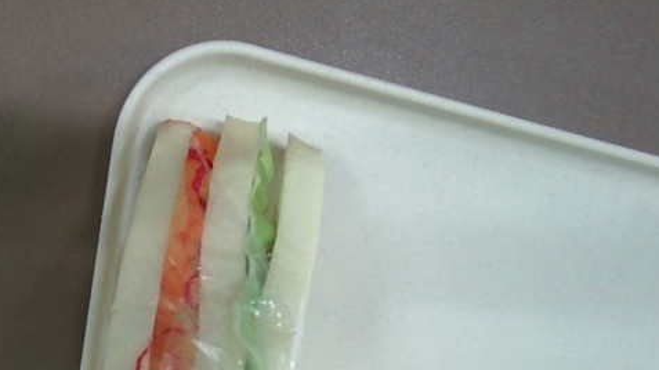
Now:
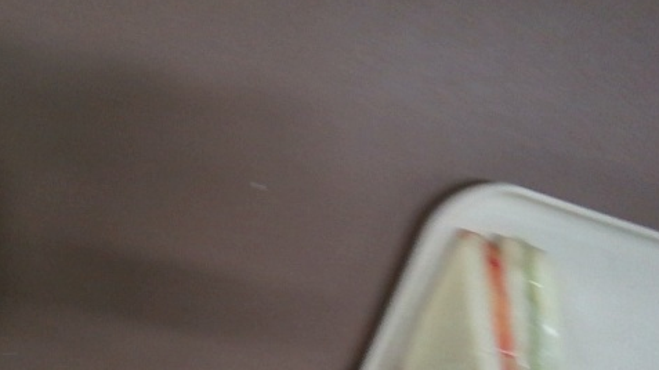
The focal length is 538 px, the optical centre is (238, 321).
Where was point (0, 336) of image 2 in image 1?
out of view
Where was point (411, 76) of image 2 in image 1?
out of view
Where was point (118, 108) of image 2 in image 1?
out of view
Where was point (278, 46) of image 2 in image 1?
out of view
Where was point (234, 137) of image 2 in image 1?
out of view
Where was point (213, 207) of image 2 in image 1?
out of view
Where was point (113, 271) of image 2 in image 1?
out of view
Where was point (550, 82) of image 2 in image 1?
out of view
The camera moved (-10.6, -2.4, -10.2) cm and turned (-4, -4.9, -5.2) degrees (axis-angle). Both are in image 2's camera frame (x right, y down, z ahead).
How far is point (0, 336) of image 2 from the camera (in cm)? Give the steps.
Match in image 1: out of view, so can't triangulate
Depth by eye ~ 31.4 cm
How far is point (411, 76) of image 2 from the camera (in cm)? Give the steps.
Match in image 1: out of view, so can't triangulate
Depth by eye ~ 24.7 cm
